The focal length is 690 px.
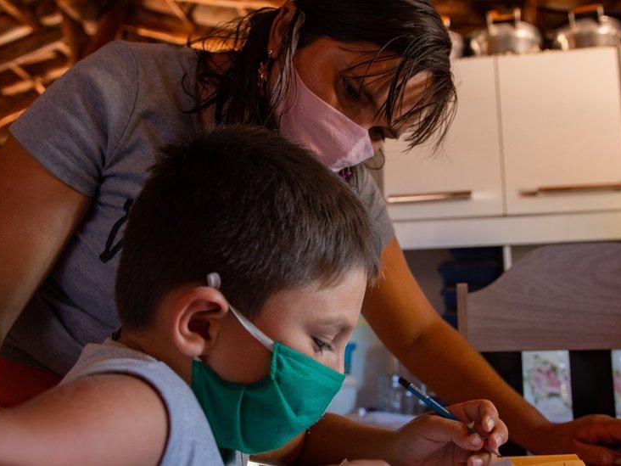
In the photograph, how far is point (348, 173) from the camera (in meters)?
1.11

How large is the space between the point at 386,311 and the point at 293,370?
1.98 feet

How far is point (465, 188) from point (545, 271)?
124 cm

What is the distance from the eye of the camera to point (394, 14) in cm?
91

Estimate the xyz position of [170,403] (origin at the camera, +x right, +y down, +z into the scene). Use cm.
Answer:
(-10, 13, 51)

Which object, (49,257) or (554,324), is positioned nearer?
(49,257)

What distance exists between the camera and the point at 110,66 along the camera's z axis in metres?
0.93

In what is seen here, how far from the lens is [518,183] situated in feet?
8.68

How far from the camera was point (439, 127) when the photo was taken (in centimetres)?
109

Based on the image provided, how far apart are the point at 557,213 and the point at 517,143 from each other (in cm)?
32

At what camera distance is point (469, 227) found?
2661 mm

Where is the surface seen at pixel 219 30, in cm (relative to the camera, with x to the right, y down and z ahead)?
(-14, -31, 106)

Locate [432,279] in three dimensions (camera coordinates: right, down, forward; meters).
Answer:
(0.52, 0.20, 2.96)

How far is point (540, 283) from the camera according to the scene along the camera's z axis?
4.87 ft

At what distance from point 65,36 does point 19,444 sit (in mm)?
5057

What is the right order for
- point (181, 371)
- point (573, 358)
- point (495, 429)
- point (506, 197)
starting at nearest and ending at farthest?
point (181, 371) → point (495, 429) → point (573, 358) → point (506, 197)

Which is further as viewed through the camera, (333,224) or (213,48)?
(213,48)

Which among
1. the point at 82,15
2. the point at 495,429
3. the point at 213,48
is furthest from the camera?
the point at 82,15

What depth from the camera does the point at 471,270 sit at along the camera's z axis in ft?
8.77

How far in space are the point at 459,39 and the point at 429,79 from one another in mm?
2083

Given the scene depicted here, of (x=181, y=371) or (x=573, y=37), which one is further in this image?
(x=573, y=37)

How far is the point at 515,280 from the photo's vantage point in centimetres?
150

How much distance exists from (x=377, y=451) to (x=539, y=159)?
2.03m
